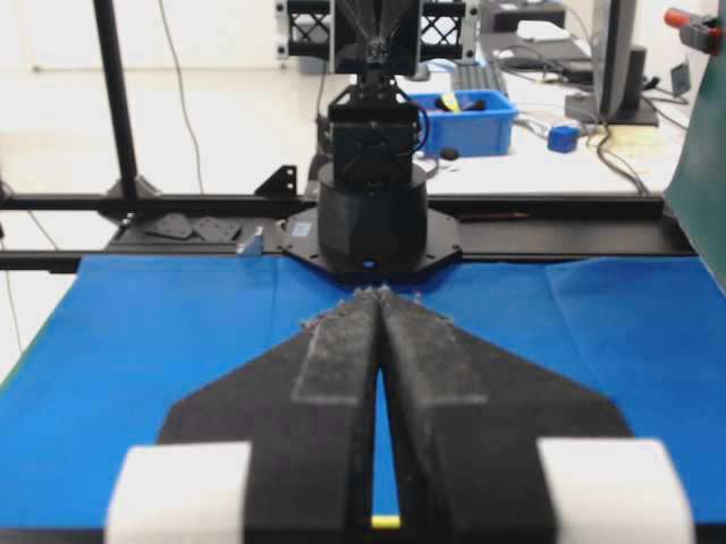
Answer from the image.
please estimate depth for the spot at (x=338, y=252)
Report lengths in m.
0.663
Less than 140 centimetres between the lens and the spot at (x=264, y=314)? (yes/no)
Yes
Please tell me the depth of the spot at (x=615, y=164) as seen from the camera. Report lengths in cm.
103.1
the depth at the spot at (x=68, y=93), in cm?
405.3
